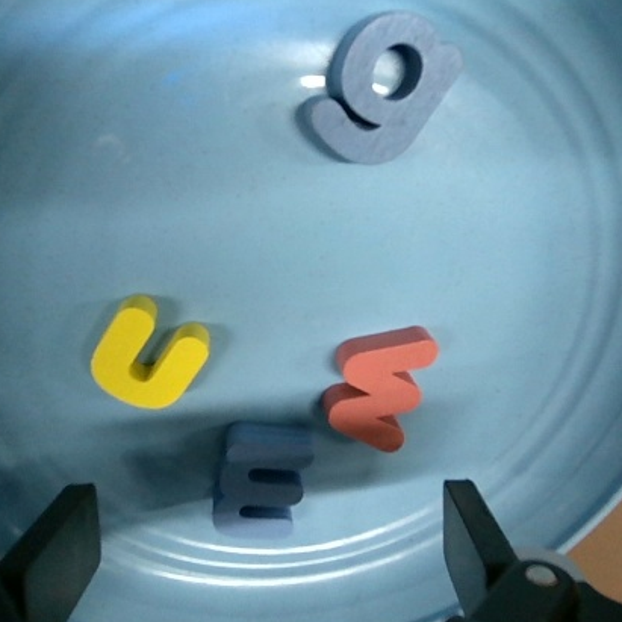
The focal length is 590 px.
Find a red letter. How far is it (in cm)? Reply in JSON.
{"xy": [380, 388], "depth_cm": 15.2}
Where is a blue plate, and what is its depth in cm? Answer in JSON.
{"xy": [5, 108], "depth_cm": 11.2}
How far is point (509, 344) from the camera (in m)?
0.162
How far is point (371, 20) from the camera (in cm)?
11.9
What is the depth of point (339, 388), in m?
0.156
